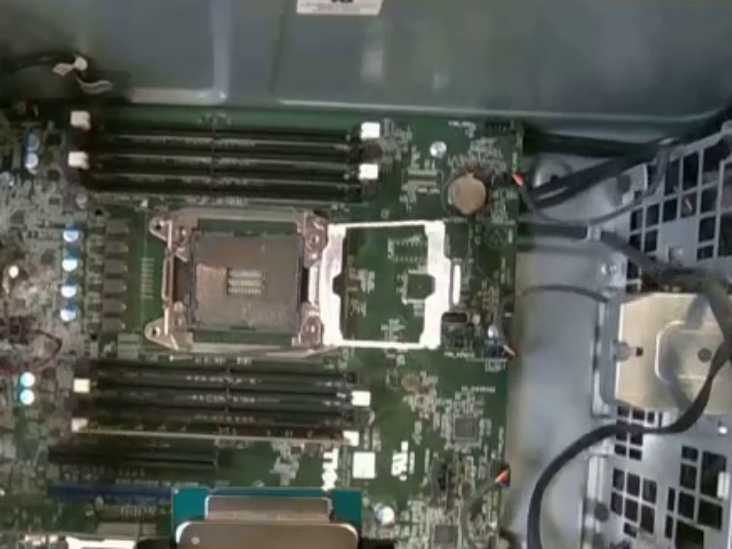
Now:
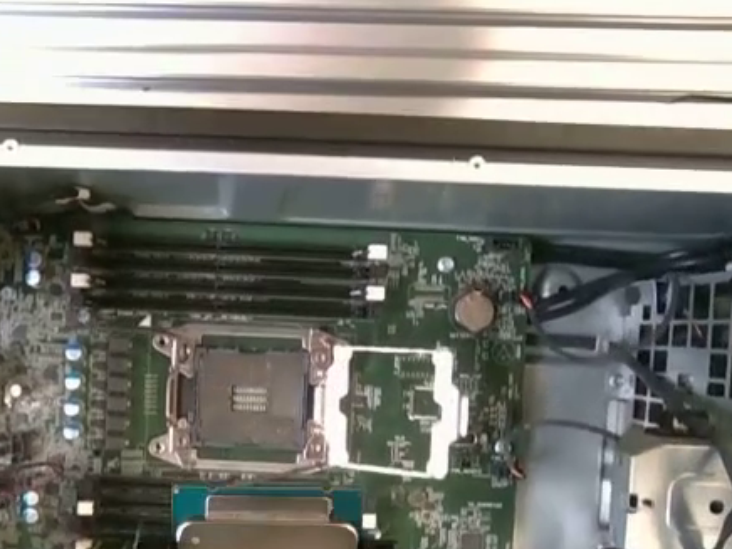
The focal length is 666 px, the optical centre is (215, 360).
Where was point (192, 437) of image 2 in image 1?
[188, 319]
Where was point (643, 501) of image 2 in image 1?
[633, 348]
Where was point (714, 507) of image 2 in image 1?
[702, 356]
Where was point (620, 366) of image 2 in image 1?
[612, 253]
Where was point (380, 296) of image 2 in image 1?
[373, 175]
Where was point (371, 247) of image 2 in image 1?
[365, 126]
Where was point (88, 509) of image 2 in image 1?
[84, 387]
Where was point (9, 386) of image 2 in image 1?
[7, 269]
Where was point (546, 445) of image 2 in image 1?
[539, 332]
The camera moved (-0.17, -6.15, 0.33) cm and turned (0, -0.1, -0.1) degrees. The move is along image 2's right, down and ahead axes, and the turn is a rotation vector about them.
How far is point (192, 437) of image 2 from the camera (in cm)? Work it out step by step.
Same point in image 1: (188, 319)
Lens distortion: small
With the camera's turn undone = (188, 319) rotated by (0, 0.1, 0.1) degrees = (189, 319)
Disparity in y = 319 - 437 = -118 px
Pixels from centre = 319 - 360 = -41 px
Depth = (focal length * move down - pixels from centre * move ahead) / disparity = (666 * (-6.15) - (-41) * 0.33) / (-118) = (-4095.9 - (-13.53)) / (-118) = -4082.37 / (-118) = 34.6 cm
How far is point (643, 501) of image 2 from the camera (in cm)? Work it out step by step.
Same point in image 1: (633, 348)
Lens distortion: small
With the camera's turn undone = (633, 348) rotated by (0, 0.1, 0.1) degrees = (635, 349)
Disparity in y = 349 - 501 = -152 px
Pixels from centre = 349 - 360 = -11 px
Depth = (focal length * move down - pixels from centre * move ahead) / disparity = (666 * (-6.15) - (-11) * 0.33) / (-152) = (-4095.9 - (-3.63)) / (-152) = -4092.27 / (-152) = 26.9 cm
